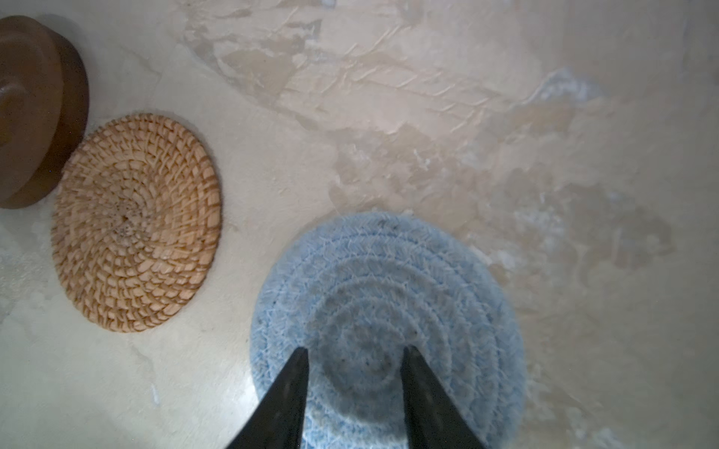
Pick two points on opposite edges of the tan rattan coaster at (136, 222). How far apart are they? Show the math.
Real size ≈ 10.8 cm
Edges: (114, 331), (159, 115)
Size in the image = √((159 - 114)² + (331 - 115)²) = 221 px
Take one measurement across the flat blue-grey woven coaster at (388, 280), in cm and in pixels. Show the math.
Real size ≈ 11.0 cm
Edges: (251, 330), (518, 330)
Size in the image = 518 - 251 = 267 px
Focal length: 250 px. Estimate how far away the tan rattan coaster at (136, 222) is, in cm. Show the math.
Depth = focal length · real size / size in the image = 250 · 10.8 / 221 = 12.2 cm
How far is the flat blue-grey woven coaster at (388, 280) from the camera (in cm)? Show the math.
Depth = focal length · real size / size in the image = 250 · 11.0 / 267 = 10.3 cm
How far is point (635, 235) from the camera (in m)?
0.09
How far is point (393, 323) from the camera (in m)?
0.10
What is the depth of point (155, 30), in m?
0.14
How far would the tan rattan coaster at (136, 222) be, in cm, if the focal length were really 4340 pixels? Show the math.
Depth = focal length · real size / size in the image = 4340 · 10.8 / 221 = 212.1 cm
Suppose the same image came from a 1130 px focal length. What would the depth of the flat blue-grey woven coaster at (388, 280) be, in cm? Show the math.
Depth = focal length · real size / size in the image = 1130 · 11.0 / 267 = 46.6 cm
